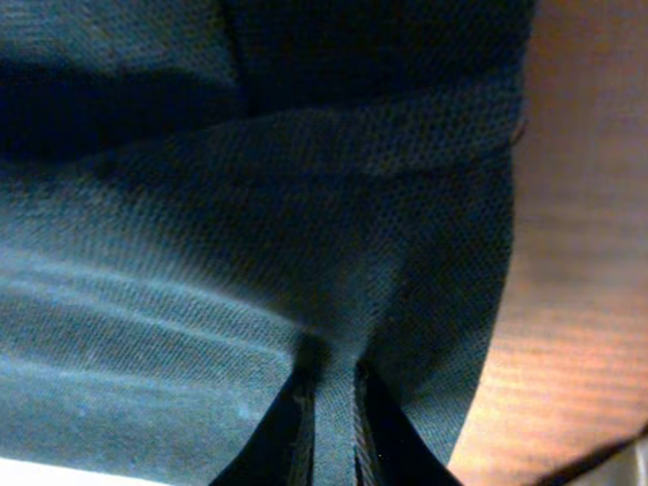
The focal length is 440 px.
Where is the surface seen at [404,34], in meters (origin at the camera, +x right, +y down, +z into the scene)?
(0.009, -0.024, 0.050)

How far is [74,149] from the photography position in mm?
70

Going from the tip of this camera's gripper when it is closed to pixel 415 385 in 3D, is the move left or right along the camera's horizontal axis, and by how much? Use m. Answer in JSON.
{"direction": "right", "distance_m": 0.017}

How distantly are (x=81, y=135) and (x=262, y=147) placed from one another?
3.1cm

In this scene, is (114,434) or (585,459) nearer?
(585,459)

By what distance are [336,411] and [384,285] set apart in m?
0.041

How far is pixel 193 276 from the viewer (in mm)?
74

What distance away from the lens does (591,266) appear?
6.7 cm

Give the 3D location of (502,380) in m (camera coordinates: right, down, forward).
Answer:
(0.037, 0.029, 0.091)

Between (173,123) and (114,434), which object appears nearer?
(173,123)

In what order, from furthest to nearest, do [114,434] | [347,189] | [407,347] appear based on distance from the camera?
[114,434]
[407,347]
[347,189]

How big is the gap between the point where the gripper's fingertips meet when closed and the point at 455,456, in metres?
0.048

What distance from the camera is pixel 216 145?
0.063 m

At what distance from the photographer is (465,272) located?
0.069 meters

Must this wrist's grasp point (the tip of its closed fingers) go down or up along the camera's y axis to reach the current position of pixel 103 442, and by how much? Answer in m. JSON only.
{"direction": "down", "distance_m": 0.032}

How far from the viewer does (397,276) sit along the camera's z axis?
7.0cm

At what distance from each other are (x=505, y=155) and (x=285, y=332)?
0.051 meters

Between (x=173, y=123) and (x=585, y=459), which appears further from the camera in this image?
(x=585, y=459)

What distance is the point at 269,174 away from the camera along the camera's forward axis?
0.063 meters

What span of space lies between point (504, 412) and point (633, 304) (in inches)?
1.66

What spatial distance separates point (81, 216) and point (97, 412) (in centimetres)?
9.1

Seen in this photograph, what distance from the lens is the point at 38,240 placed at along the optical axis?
0.244 ft

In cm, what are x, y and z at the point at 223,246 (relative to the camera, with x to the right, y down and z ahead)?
(-1.6, 0.1, 7.0)

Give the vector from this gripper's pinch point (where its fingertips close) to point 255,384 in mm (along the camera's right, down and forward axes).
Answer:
(-17, -2, 7)

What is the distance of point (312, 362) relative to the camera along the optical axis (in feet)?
0.293

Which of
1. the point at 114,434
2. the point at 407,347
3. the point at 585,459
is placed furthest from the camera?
the point at 114,434
